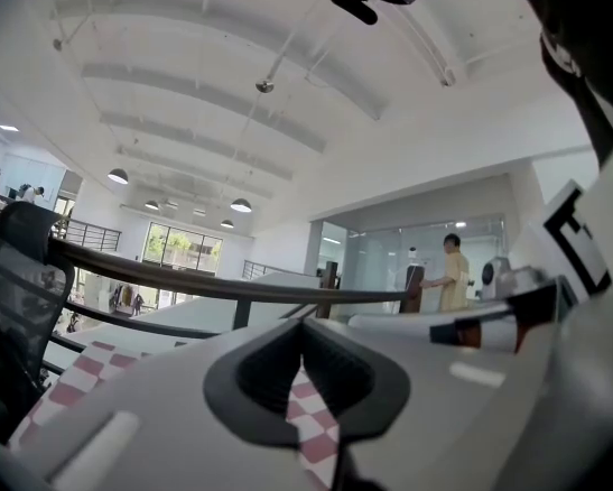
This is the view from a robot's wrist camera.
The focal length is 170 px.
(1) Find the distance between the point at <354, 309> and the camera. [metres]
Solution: 4.125 metres
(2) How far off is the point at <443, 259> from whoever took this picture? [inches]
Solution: 112.9 inches
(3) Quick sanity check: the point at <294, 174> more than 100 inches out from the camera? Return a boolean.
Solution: True
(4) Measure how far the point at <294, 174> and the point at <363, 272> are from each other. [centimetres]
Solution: 326.0 centimetres
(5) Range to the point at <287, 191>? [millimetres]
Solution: 4575 millimetres
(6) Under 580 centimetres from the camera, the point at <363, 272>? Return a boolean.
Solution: True
